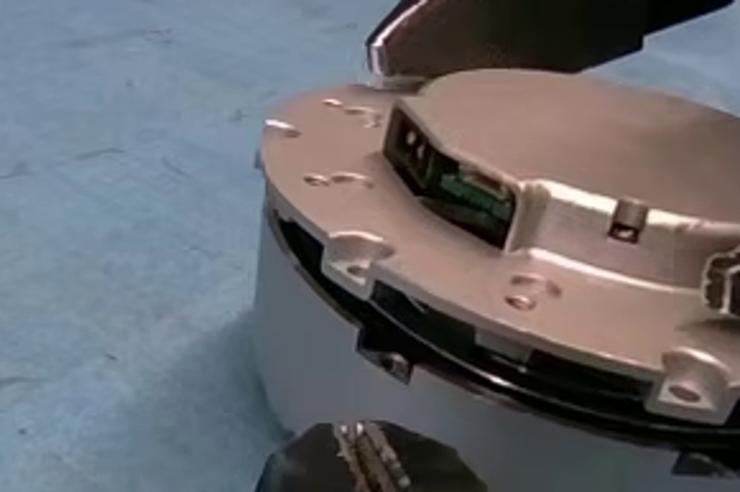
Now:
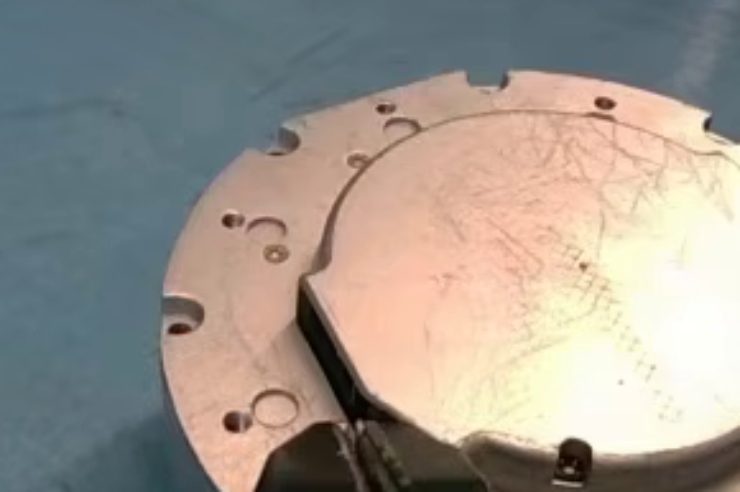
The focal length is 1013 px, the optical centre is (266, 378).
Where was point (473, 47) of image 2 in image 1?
out of view
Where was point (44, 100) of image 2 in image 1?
[96, 33]
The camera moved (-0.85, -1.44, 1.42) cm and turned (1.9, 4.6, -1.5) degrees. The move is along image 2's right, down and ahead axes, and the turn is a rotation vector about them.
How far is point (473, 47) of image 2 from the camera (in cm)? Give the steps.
Match in image 1: out of view, so can't triangulate
Depth by eye ≈ 33.5 cm
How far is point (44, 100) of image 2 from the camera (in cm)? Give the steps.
Match in image 1: (96, 33)
Lens distortion: small
Corrected for the turn = (96, 33) rotated by (-1.9, -4.6, 1.5) degrees = (22, 59)
Shift in y = 59 − 100 = -41 px
Pixels from centre = 59 − 378 = -319 px
Depth = (focal length × move down − pixels from centre × move ahead) / shift = (1013 × (-1.44) − (-319) × 1.42) / (-41) = (-1458.72 − (-452.98)) / (-41) = -1005.74 / (-41) = 24.5 cm
